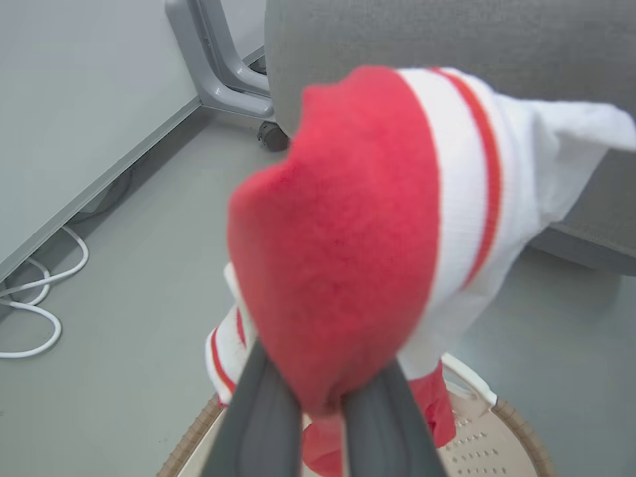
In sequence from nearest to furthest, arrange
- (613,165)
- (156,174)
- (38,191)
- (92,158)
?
(613,165), (38,191), (92,158), (156,174)

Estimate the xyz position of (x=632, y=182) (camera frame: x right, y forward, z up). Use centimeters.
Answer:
(26.4, 25.1, 4.7)

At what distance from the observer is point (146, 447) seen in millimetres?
364

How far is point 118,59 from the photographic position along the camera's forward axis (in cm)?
45.7

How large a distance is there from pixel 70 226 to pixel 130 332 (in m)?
0.250

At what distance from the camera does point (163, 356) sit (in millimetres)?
420

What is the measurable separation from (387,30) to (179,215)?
0.424 metres

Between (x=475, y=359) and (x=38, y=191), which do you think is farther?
(x=38, y=191)

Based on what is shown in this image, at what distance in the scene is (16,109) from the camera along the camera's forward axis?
376 millimetres

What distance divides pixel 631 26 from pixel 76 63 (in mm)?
578

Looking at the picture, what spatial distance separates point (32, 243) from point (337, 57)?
47.8 cm

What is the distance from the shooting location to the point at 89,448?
36.8 centimetres

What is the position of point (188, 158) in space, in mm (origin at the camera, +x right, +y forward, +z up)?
(-248, 624, 154)

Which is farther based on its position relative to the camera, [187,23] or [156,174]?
[156,174]

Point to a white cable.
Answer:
(18, 318)

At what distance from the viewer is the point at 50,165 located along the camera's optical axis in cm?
43.3

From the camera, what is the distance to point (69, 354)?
431 millimetres

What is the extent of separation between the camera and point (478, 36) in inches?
9.54
